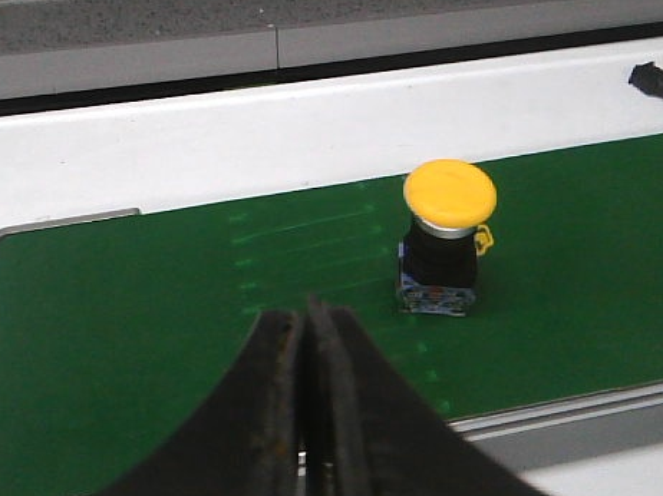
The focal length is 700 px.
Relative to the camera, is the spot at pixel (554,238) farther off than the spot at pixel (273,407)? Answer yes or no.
yes
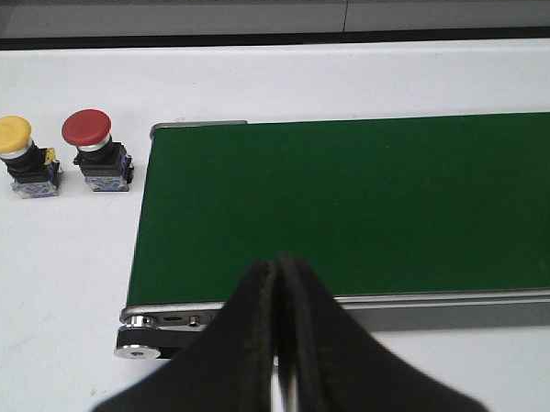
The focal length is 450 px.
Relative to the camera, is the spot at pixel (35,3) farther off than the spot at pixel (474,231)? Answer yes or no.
yes
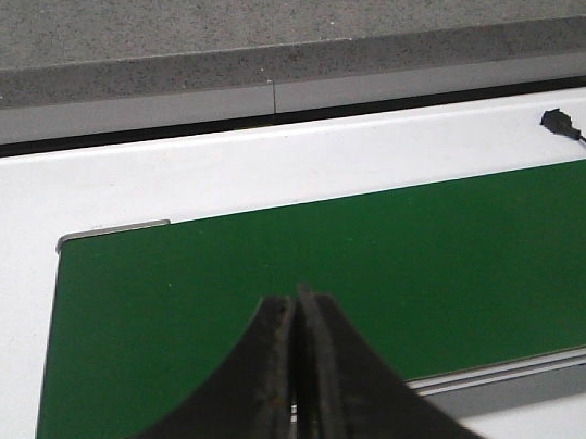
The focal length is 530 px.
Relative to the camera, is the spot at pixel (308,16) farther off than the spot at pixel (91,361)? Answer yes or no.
yes
